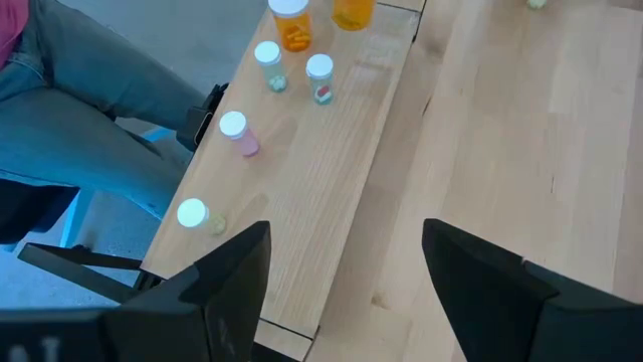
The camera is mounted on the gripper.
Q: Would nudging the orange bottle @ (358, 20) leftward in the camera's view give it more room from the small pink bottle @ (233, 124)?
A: No
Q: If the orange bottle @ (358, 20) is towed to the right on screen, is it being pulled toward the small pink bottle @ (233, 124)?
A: No
